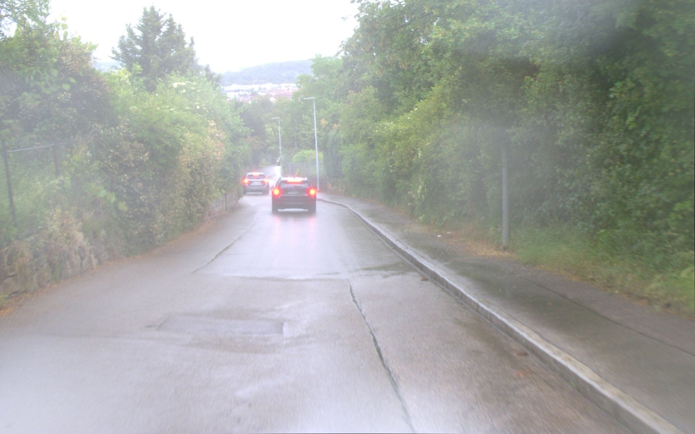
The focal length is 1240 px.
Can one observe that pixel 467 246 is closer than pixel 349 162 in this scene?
Yes

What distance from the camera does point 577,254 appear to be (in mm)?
16872

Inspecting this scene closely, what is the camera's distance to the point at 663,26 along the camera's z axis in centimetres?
1156

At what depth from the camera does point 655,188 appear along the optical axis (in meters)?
13.2

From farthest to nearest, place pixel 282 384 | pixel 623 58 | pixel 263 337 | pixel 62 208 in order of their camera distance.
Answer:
pixel 62 208 → pixel 623 58 → pixel 263 337 → pixel 282 384

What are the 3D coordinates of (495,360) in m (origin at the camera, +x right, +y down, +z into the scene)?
(1.25, 1.23, 10.35)

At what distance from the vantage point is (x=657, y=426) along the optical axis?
7.02 meters

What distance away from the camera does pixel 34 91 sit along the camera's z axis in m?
20.8

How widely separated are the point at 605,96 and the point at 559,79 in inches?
90.6

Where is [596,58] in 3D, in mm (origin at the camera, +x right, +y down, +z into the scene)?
(3172, -1939, 15640)

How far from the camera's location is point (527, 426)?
7.60 m

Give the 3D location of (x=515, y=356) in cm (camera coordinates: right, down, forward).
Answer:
(145, 122, 1055)

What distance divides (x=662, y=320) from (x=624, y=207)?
4.08 meters

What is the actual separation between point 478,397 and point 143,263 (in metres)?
12.4

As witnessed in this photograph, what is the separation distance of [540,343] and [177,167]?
1571cm

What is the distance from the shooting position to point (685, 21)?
11331mm

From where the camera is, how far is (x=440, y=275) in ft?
61.8

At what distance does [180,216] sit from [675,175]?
15.7m

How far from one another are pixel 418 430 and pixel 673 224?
24.1 ft

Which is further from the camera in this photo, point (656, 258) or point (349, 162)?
point (349, 162)

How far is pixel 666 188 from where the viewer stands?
13342 mm

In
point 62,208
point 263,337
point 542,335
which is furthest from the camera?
point 62,208

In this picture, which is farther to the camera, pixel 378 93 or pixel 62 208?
pixel 378 93
